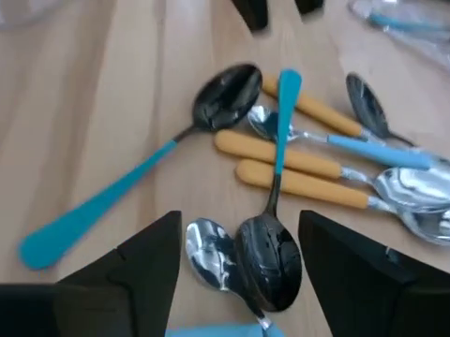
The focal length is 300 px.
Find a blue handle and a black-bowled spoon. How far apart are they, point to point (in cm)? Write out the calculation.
Blue handle: at (393, 157), depth ≈ 24.3 cm
Black-bowled spoon: at (226, 97), depth ≈ 22.4 cm
Gap across the image ≈ 14.3 cm
Depth gap = 24.3 − 22.4 = 1.9 cm
Straight-line distance = √(gap across the image² + depth gap²) = √(14.3² + 1.9²) = 14.4 cm
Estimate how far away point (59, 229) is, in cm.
16.3
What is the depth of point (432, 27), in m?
0.421
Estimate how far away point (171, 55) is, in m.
0.263
